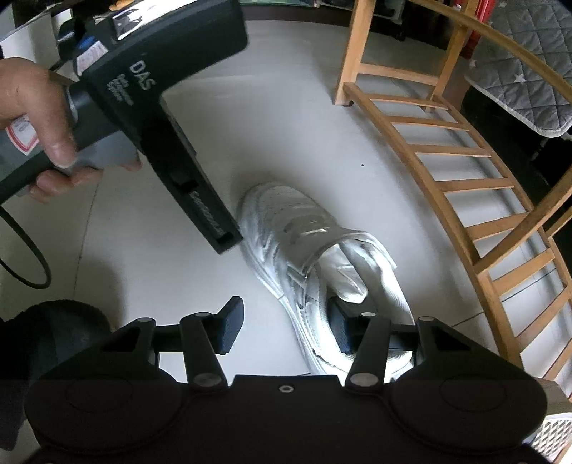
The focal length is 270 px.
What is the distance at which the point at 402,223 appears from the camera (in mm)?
303

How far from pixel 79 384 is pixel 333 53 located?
2.972 ft

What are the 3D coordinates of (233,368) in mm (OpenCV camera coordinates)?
(-45, 106, 202)

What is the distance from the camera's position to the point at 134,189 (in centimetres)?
30.2

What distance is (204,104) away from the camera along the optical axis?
0.44 m

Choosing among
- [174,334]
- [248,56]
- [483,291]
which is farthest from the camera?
[248,56]

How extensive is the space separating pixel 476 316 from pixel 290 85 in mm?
543

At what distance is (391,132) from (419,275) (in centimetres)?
19.5

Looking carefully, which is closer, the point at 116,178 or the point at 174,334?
the point at 174,334

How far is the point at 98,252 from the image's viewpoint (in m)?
0.25

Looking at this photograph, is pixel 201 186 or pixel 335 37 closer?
pixel 201 186

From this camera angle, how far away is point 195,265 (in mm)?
253

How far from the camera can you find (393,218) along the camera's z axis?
306 millimetres

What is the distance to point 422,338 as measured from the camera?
0.07 m

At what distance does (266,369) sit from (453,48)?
2.050 feet

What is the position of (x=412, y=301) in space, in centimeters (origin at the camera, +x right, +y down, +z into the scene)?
(12.6, 6.2, 24.7)

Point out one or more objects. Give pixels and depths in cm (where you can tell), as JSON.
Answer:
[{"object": "slatted rack", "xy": [447, 171], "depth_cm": 38.0}, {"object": "sneaker", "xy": [304, 246]}, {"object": "grey quilted cloth", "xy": [526, 71]}]

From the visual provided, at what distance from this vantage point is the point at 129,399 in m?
0.04
